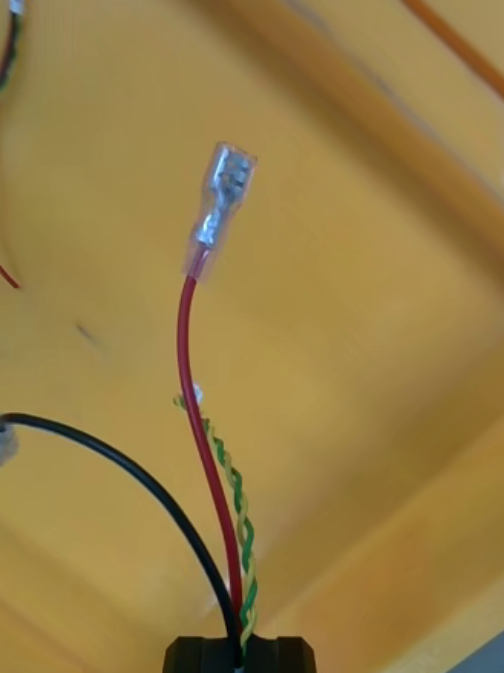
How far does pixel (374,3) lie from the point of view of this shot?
14.0 cm

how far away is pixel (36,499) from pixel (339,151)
19.2 cm

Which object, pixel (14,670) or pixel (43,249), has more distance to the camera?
pixel (14,670)

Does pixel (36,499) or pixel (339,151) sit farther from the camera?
pixel (36,499)

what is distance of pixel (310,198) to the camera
21.6 cm

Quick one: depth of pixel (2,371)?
24.7 cm

